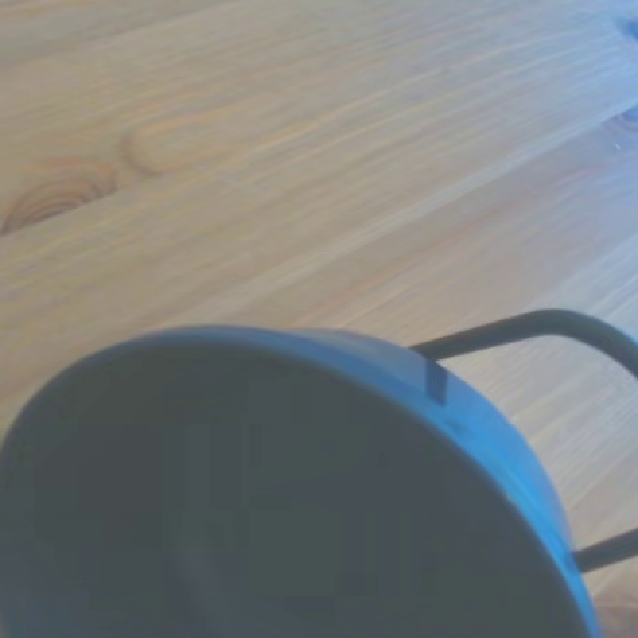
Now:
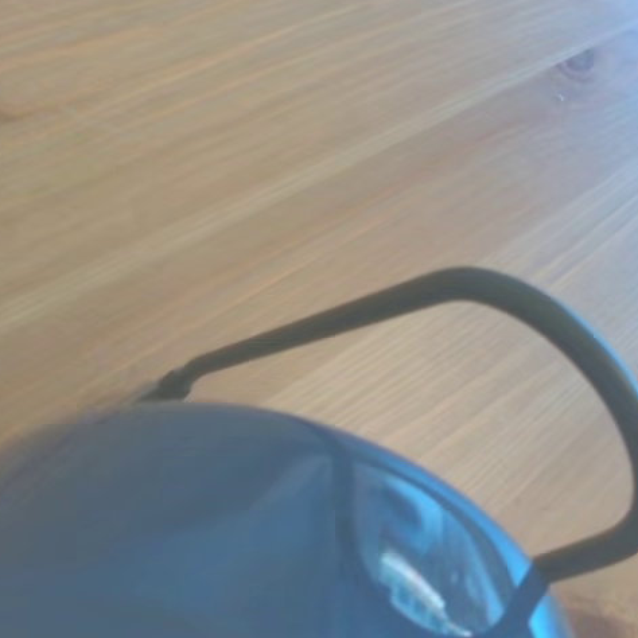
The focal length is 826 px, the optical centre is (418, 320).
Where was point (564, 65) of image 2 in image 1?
[620, 117]
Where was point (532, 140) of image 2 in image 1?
[590, 185]
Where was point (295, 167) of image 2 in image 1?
[385, 212]
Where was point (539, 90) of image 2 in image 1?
[597, 140]
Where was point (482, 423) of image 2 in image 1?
[546, 437]
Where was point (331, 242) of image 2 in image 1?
[416, 277]
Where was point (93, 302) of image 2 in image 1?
[223, 327]
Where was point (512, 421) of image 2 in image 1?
[572, 437]
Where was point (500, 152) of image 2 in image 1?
[562, 196]
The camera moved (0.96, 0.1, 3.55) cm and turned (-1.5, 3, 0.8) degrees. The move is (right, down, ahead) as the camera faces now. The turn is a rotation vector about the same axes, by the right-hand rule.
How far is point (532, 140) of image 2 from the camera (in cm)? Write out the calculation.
In image 1: (590, 185)
Lens distortion: small
Corrected for the turn = (590, 185) rotated by (1.5, -3, -0.8) degrees = (544, 162)
Parallax in y = 162 − 140 = 22 px
Pixels from centre = 162 − 320 = -158 px
Depth = (focal length × move down − pixels from centre × move ahead) / parallax = (826 × 0.1 − (-158) × 3.55) / 22 = (82.6 − (-560.9)) / 22 = 643.5 / 22 = 29.2 cm
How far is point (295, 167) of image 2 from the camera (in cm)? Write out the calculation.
In image 1: (385, 212)
Lens distortion: small
Corrected for the turn = (385, 212) rotated by (1.5, -3, -0.8) degrees = (340, 190)
Parallax in x = 340 − 295 = 45 px
Pixels from centre = 340 − 418 = -78 px
Depth = (focal length × move right − pixels from centre × move ahead) / parallax = (826 × 0.96 − (-78) × 3.55) / 45 = (792.96 − (-276.9)) / 45 = 1069.86 / 45 = 23.8 cm
